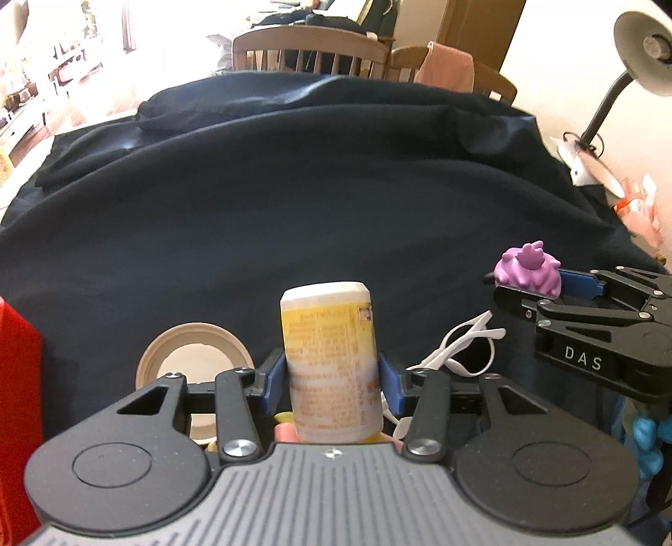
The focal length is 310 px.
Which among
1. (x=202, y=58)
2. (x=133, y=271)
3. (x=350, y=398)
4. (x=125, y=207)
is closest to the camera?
(x=350, y=398)

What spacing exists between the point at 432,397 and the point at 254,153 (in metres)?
0.271

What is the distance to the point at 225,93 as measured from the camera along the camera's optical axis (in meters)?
0.333

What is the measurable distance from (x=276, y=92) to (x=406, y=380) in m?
0.376

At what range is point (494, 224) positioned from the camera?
0.998 ft

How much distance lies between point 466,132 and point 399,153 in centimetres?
10.4

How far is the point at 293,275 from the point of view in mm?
242

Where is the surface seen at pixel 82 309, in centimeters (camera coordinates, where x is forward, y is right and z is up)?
(19.9, -20.4, -2.4)

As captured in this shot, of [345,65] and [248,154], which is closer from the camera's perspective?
[248,154]

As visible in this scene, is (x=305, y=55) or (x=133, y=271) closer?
(x=133, y=271)

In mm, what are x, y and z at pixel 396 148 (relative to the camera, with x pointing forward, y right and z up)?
(326, 73, 147)

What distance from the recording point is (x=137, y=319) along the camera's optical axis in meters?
0.204

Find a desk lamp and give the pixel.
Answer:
[642,25]

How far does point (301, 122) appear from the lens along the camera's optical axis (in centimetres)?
28.5

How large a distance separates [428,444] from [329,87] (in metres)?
0.381

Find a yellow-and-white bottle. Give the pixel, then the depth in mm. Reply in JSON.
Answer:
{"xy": [330, 360], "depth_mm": 116}

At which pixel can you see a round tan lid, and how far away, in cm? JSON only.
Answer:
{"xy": [193, 353], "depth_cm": 18.0}

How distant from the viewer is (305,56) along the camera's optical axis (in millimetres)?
779

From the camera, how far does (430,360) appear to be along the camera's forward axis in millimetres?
204

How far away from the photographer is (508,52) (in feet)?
2.564
